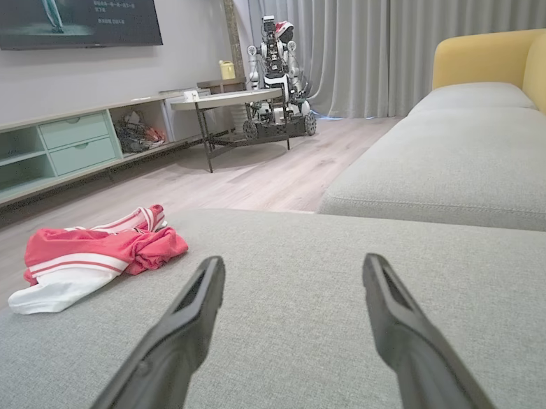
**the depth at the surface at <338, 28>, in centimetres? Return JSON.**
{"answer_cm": 381.9}

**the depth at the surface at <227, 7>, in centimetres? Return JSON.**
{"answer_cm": 355.4}

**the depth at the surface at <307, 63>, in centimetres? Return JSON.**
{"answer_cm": 411.1}

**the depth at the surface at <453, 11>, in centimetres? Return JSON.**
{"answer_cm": 325.5}

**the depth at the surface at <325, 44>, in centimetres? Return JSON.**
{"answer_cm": 394.4}

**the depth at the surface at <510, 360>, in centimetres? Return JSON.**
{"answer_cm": 23.5}

